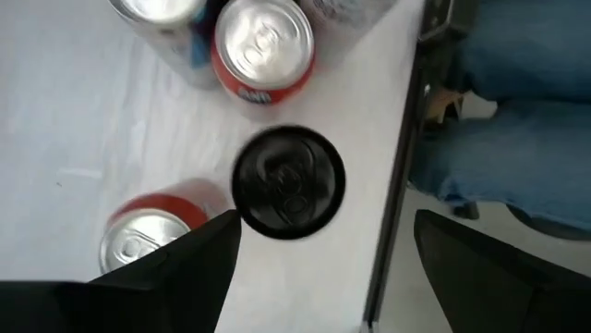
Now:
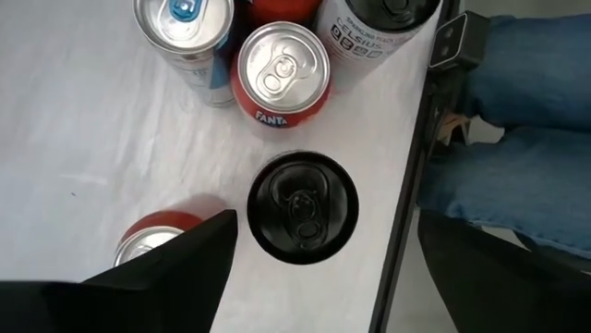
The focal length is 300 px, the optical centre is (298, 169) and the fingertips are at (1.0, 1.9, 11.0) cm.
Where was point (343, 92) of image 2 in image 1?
[331, 67]
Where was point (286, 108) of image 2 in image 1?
[270, 84]
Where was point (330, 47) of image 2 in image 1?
[313, 17]
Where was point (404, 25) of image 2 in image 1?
out of view
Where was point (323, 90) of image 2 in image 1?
[308, 63]
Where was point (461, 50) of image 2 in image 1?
[450, 20]
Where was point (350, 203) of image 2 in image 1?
[337, 176]
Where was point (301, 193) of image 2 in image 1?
[286, 167]
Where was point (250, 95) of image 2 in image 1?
[231, 71]
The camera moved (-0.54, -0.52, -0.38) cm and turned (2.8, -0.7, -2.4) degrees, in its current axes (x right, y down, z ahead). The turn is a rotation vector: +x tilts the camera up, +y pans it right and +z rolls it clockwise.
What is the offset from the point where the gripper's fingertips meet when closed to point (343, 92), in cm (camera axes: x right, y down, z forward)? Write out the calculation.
In image 1: (331, 67)
Lens distortion: small
Corrected for the turn = (331, 67) rotated by (-2.8, 0.7, 2.4) degrees = (338, 84)
Shift in y = 84 - 92 = -8 px, too small to triangulate
Depth by eye ≈ 29.7 cm
Right of the camera = (x - centre x) · depth / focal length = (343 - 298) · 29.7 / 300 = 4.5 cm
Down from the camera = (y - centre y) · depth / focal length = (92 - 169) · 29.7 / 300 = -7.6 cm
From the fingertips = (right, down, depth) - fingertips = (4.5, -7.6, 29.7) - (1.0, 1.9, 11.0) = (3.5, -9.5, 18.7) cm
Is that point where the fingertips would close? no
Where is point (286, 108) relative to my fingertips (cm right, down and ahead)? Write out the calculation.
In image 1: (270, 84)
Lens distortion: small
Corrected for the turn = (270, 84) rotated by (-2.8, 0.7, 2.4) degrees = (277, 99)
Shift in x = 277 - 286 = -9 px, too small to triangulate
Depth by eye ≈ 17.3 cm
Right of the camera = (x - centre x) · depth / focal length = (286 - 298) · 17.3 / 300 = -0.7 cm
Down from the camera = (y - centre y) · depth / focal length = (108 - 169) · 17.3 / 300 = -3.5 cm
From the fingertips = (right, down, depth) - fingertips = (-0.7, -3.5, 17.3) - (1.0, 1.9, 11.0) = (-1.7, -5.4, 6.3) cm
Is that point where the fingertips would close? no
